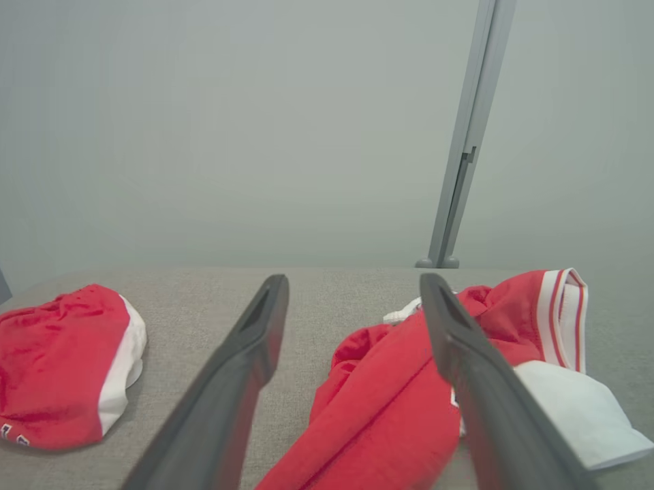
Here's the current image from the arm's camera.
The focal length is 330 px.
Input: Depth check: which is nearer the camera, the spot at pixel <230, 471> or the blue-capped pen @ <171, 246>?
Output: not in frame
Input: Point to any garment.
Output: <388, 401>
Input: Camera-to-spot at pixel <246, 275> range, in centimeters?
Output: 44.8 centimeters
Input: Along the optical axis, what's the offset from the spot at pixel <462, 377> to the spot at pixel <612, 403>, in centimeters?
Output: 13.7 centimeters
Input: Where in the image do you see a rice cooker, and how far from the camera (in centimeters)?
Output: not visible
